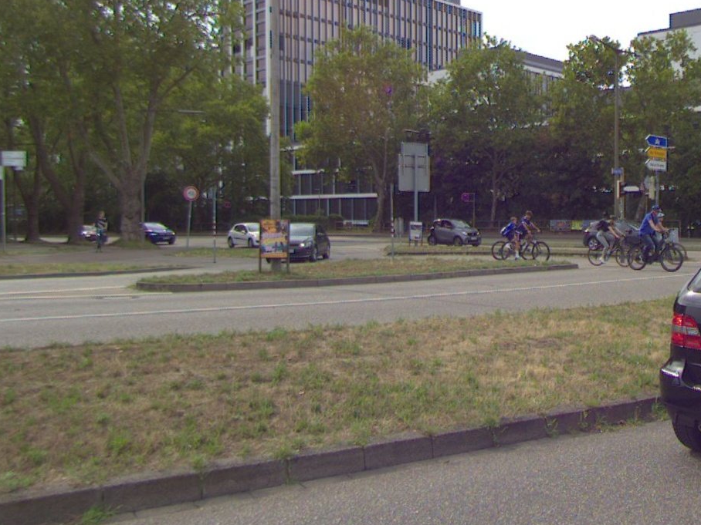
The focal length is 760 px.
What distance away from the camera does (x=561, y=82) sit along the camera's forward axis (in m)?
47.9

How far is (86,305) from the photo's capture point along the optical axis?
38.6 ft

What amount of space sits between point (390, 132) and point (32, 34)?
2685cm

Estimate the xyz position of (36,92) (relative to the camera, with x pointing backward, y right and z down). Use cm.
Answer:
(-5229, -1936, -1043)

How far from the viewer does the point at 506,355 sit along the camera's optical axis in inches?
285

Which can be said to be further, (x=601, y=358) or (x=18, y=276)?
(x=18, y=276)

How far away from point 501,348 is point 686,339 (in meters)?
3.07

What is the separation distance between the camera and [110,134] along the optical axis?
163 feet

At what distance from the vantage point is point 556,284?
14395mm

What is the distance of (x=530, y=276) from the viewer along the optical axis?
17.1 meters

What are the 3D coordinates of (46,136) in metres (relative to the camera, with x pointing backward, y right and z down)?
(-64.85, -23.19, -9.61)

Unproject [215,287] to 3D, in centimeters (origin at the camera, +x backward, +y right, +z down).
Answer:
(-1514, -247, 44)

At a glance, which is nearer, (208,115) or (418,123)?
(418,123)

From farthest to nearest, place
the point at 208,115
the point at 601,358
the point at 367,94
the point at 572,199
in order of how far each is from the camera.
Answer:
the point at 208,115 > the point at 367,94 > the point at 572,199 > the point at 601,358

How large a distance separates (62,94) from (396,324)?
45.1 meters

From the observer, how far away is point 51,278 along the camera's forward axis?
17.9 meters

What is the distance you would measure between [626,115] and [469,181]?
15872 mm

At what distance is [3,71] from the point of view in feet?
175

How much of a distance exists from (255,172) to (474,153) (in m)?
27.6

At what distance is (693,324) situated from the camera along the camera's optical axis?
4529 mm

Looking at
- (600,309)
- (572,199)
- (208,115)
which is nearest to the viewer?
(600,309)

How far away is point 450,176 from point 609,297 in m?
48.0

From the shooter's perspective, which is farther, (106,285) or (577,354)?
(106,285)
